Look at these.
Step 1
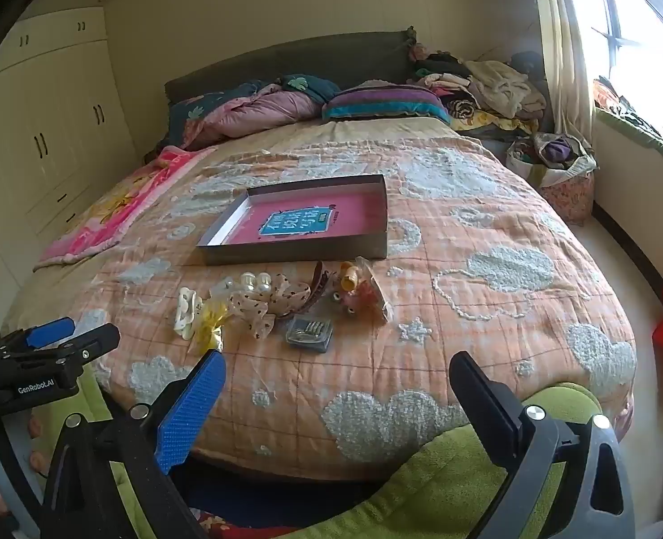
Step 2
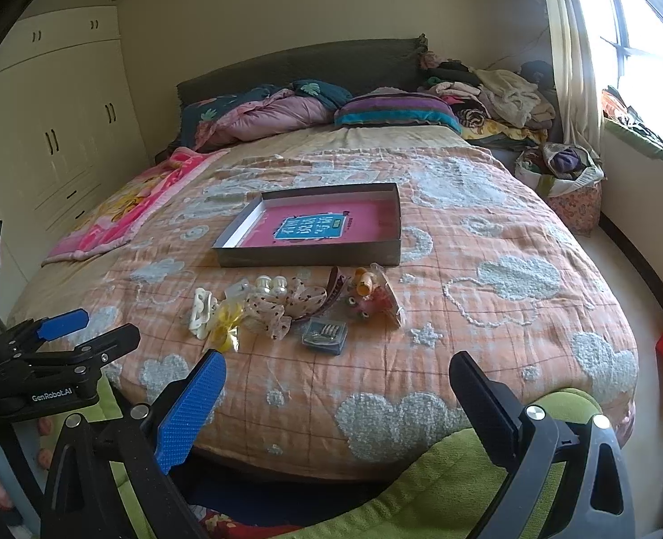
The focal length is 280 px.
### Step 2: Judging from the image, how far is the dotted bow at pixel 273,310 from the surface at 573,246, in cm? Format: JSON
{"result_cm": 53.0}

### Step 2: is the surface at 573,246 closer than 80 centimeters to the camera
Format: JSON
{"result": true}

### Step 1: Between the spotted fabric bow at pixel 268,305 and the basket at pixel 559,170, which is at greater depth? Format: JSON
{"result": "basket"}

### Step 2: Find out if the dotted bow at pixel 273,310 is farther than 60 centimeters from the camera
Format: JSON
{"result": false}

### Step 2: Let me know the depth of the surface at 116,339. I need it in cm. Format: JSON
{"result_cm": 13.0}

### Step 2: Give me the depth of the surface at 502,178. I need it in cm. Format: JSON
{"result_cm": 60.3}

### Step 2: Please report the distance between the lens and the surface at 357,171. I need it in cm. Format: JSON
{"result_cm": 73.1}

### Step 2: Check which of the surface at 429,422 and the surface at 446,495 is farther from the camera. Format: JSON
{"result": "surface at 429,422"}

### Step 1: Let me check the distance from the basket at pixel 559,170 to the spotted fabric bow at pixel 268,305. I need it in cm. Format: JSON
{"result_cm": 153.4}

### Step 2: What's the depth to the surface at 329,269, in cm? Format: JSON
{"result_cm": 40.4}

